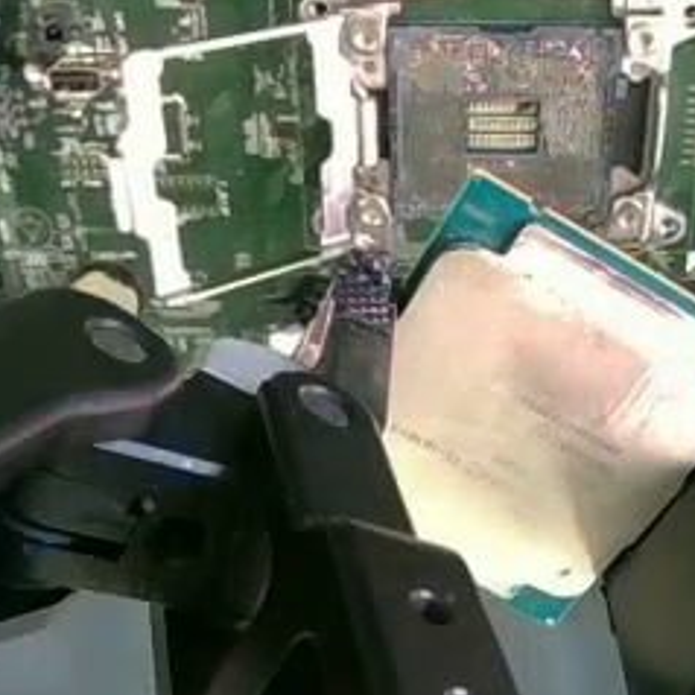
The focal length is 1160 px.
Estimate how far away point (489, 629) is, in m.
0.09
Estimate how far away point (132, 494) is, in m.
0.10
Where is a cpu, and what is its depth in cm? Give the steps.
Location: (567, 392)
Opposite edges: (397, 321), (674, 495)
Size in the image = √((674 - 397)² + (495 - 321)²) = 327 px
True size ≈ 4.2 cm
Depth = focal length × true size / size in the image = 1160 × 4.2 / 327 = 14.9 cm
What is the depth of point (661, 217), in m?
0.32
